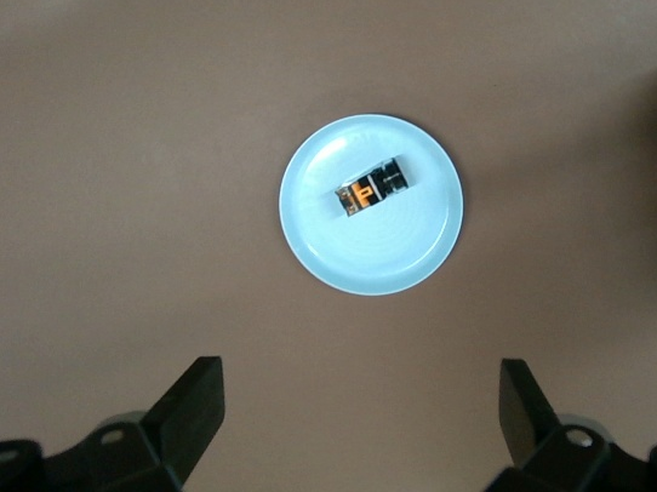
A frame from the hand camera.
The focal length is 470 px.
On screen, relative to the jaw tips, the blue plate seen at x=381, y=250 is higher.
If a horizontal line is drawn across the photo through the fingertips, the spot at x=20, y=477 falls below it.
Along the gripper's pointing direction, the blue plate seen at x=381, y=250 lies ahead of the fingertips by 12.9 inches.
